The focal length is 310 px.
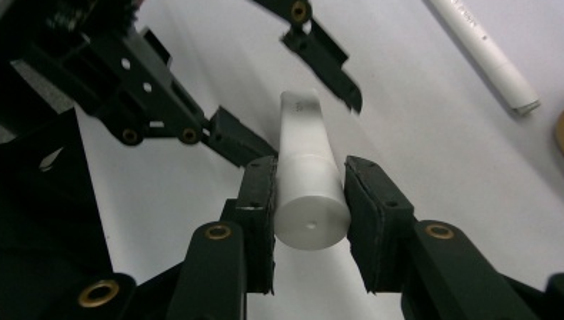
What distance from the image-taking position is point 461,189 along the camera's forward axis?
0.160 meters

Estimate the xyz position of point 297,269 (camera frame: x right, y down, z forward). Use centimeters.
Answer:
(0.8, 5.4, 15.4)

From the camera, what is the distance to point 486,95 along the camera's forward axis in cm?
17.8

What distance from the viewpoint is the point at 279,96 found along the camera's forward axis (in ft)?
0.632

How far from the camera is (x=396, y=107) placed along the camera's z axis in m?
0.181

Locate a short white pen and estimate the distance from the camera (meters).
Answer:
(307, 197), 0.077 meters

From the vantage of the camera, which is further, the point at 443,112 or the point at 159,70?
the point at 443,112

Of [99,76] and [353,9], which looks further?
[353,9]

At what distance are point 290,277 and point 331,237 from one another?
0.258ft

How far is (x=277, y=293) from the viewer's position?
15.1cm

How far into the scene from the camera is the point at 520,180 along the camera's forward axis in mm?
158

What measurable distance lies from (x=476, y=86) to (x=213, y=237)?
18.3cm

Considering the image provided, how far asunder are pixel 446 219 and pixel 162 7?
23.8 centimetres

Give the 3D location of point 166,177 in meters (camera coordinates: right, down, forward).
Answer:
(-0.067, 0.010, 0.180)

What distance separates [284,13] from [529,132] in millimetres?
150

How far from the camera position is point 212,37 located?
0.216m

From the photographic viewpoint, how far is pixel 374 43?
19.9 centimetres

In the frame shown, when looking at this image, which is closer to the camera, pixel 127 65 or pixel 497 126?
pixel 127 65
